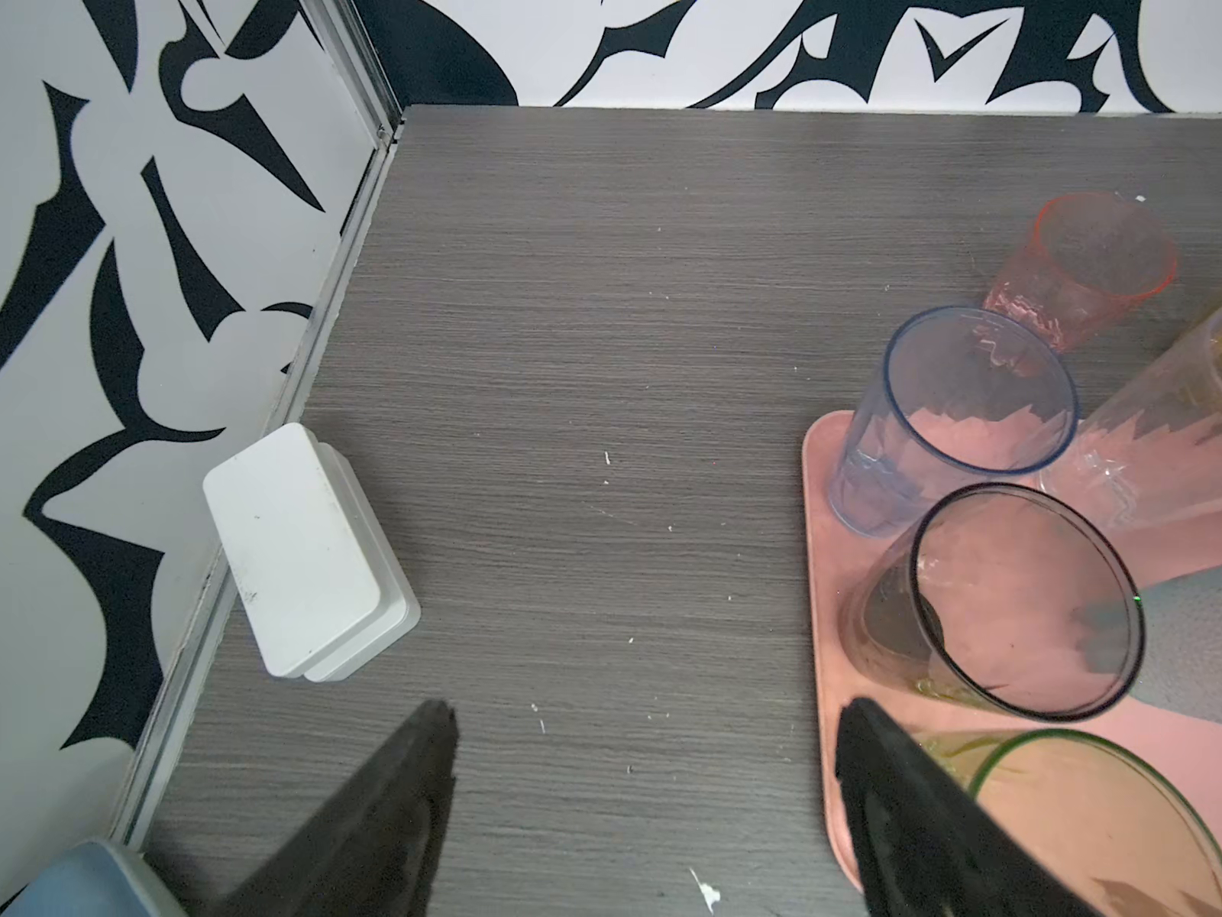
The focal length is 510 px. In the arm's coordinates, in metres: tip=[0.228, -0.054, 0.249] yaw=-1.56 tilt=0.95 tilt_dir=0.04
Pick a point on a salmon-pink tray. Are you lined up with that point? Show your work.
Salmon-pink tray: at (1221, 759)
Where the gripper would land, going straight down: (649, 730)
Error right in the picture ≈ 0.325 m
Error up in the picture ≈ -0.016 m
Picture right, in the arm's axes = (cos(yaw), sin(yaw)) = (cos(-1.56), sin(-1.56)) = (0.011, -1.000)
Picture up, in the arm's axes = (-sin(yaw), cos(yaw)) = (1.000, 0.011)
Move = error right × picture right + error up × picture up = 0.325 × (0.011, -1.000) + (-0.016) × (1.000, 0.011) = (-0.012, -0.325) m
Target = tip + move = (0.228, -0.054) + (-0.012, -0.325) = (0.216, -0.379) m
Distance to move = √((-0.012)² + (-0.325)²) = 0.325 m
Lined up (within 0.02 m)? 0.325 ≥ 0.02, so no
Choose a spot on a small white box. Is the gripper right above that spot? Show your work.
Small white box: at (330, 603)
Where the gripper would land, going straight down: (649, 730)
Error right in the picture ≈ -0.179 m
Error up in the picture ≈ 0.061 m
Picture right, in the arm's axes = (cos(yaw), sin(yaw)) = (cos(-1.56), sin(-1.56)) = (0.011, -1.000)
Picture up, in the arm's axes = (-sin(yaw), cos(yaw)) = (1.000, 0.011)
Move = error right × picture right + error up × picture up = -0.179 × (0.011, -1.000) + 0.061 × (1.000, 0.011) = (0.059, 0.180) m
Target = tip + move = (0.228, -0.054) + (0.059, 0.180) = (0.287, 0.126) m
Distance to move = √(0.059² + 0.180²) = 0.189 m
Lined up (within 0.02 m)? 0.189 ≥ 0.02, so no
